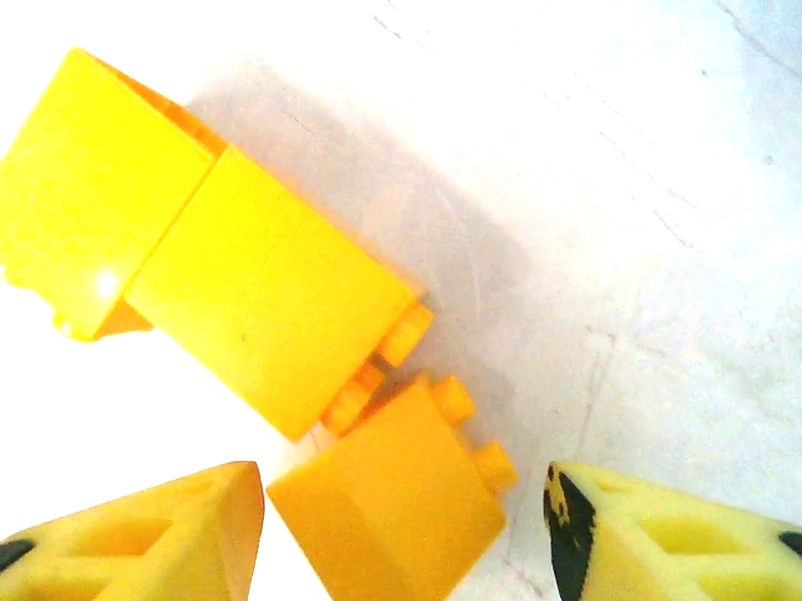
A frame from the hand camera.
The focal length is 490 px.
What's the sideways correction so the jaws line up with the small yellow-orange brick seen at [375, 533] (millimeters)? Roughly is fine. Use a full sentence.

The off-center distance of the small yellow-orange brick seen at [375, 533] from the gripper centerline is 5 millimetres to the left.

